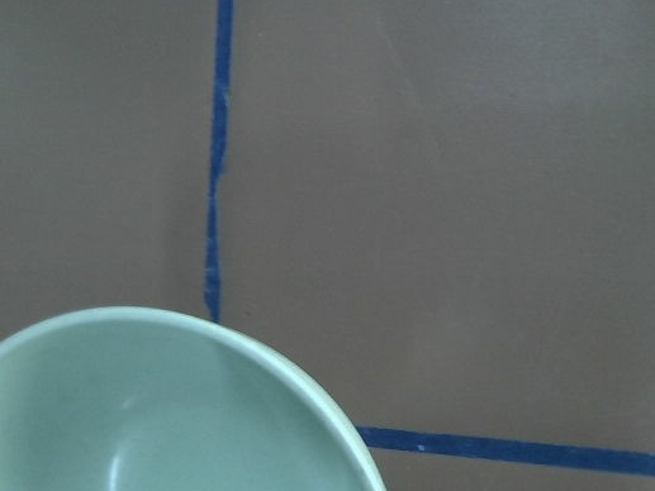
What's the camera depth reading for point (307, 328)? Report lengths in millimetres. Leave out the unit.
300
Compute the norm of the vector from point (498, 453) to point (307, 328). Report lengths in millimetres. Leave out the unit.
109
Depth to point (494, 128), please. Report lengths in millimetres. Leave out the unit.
278
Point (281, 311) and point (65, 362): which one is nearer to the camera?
point (65, 362)
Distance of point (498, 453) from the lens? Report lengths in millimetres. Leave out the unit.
267
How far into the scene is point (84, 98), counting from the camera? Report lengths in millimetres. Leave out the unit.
355
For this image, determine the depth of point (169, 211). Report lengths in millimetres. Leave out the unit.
331
